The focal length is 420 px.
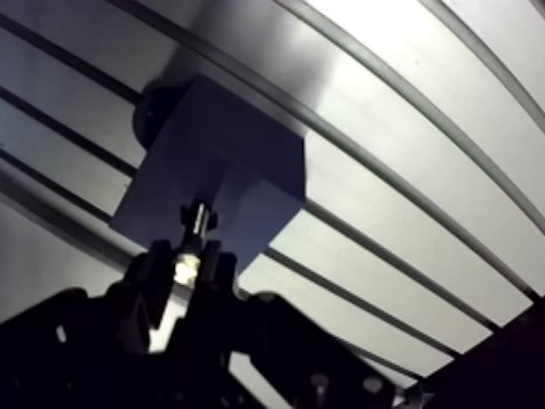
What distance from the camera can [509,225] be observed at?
27.6 centimetres

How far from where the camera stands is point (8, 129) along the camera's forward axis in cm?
25.6

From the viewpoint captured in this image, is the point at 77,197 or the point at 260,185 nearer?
the point at 260,185

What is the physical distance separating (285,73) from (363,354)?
27.5cm

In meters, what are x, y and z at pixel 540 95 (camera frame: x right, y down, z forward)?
(0.169, -0.070, 0.218)

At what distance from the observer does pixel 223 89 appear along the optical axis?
22.9 cm

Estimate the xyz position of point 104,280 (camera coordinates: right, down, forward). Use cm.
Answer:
(-13.6, 6.1, 31.5)

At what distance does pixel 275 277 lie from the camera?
1.041ft

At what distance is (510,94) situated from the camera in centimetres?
22.0

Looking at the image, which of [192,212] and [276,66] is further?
[276,66]

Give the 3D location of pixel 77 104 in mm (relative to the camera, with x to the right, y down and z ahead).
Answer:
(-126, -65, 244)

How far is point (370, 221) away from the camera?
0.923 ft

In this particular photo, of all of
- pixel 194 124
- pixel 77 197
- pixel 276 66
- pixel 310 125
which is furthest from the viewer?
pixel 77 197

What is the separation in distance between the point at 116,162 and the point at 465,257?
26.5cm

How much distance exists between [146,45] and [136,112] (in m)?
0.041

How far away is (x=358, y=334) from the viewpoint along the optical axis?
35.1cm

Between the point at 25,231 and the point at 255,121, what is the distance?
0.211m

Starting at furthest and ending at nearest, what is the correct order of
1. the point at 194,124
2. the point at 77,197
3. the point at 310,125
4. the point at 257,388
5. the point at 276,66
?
1. the point at 257,388
2. the point at 77,197
3. the point at 310,125
4. the point at 276,66
5. the point at 194,124

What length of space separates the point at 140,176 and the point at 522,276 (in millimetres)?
306

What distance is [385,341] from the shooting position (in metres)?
0.357

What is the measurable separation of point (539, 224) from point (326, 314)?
192 mm

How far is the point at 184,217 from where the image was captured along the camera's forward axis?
19.8cm

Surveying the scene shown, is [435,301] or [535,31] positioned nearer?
[535,31]
